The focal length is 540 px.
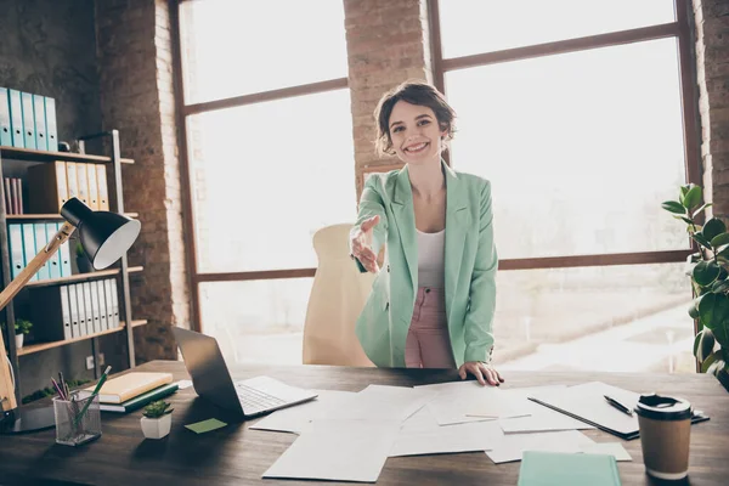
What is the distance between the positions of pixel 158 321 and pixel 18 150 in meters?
1.63

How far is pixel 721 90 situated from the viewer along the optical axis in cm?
285

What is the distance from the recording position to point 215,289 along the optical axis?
169 inches

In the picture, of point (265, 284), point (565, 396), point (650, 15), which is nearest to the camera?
point (565, 396)

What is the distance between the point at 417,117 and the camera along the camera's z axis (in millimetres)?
1923

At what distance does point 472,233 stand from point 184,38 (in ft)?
11.3

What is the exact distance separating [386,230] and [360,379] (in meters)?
0.58

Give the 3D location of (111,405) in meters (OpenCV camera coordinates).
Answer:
(-0.68, 0.44, 1.46)

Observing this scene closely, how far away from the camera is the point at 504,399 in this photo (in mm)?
1323

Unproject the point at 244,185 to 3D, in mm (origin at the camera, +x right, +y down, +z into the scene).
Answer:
(-923, -445, 4176)

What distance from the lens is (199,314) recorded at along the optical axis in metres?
4.30

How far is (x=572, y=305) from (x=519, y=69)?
152cm

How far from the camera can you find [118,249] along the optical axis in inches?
52.7

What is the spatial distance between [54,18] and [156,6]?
710 millimetres

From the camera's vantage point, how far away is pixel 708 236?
2500 millimetres

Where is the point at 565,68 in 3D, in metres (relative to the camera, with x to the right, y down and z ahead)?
(1.24, -1.08, 3.35)

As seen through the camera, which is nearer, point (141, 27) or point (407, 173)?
point (407, 173)

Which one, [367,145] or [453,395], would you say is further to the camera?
[367,145]

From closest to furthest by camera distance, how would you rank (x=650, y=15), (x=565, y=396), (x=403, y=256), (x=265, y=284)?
1. (x=565, y=396)
2. (x=403, y=256)
3. (x=650, y=15)
4. (x=265, y=284)

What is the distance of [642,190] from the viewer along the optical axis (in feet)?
10.5

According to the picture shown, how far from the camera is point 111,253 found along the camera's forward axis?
1.33 meters

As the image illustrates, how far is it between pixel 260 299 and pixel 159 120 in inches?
61.2

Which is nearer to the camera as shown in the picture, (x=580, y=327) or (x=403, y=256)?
(x=403, y=256)
